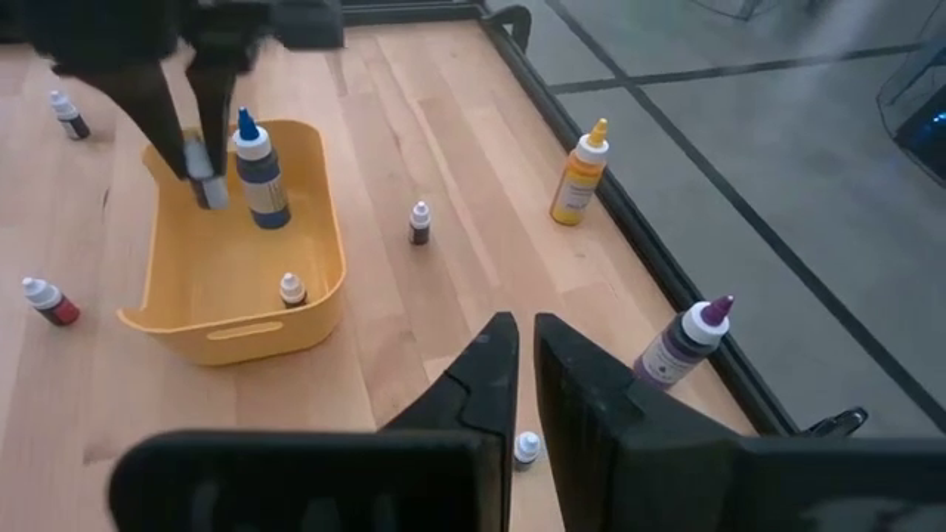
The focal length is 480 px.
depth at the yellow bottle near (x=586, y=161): 44.2 cm
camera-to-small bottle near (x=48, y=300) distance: 34.7 cm
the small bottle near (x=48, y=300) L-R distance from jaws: Left by 31.9 cm
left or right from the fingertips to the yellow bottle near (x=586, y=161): Right
